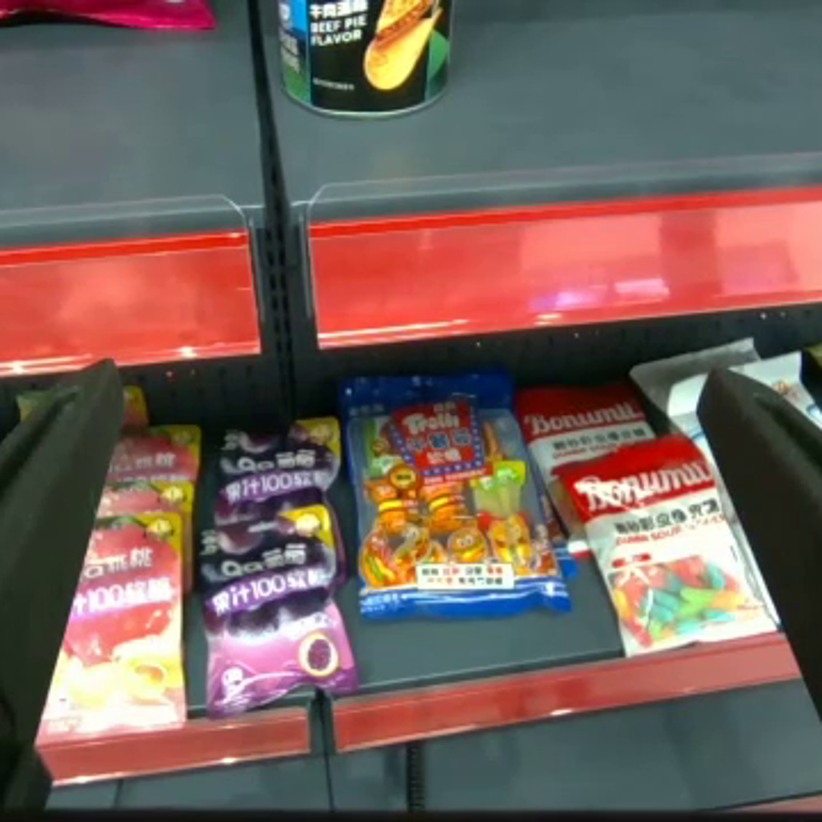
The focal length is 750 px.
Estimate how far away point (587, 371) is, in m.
0.761
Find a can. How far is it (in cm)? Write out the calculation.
Location: (364, 46)
Opposite edges: (281, 59), (448, 59)
Apparent size = 448 - 281 = 167 px
True size ≈ 6.1 cm
Depth = focal length · true size / apparent size = 750 · 6.1 / 167 = 27.4 cm
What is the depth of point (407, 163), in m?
0.241
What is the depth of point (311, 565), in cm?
60.1
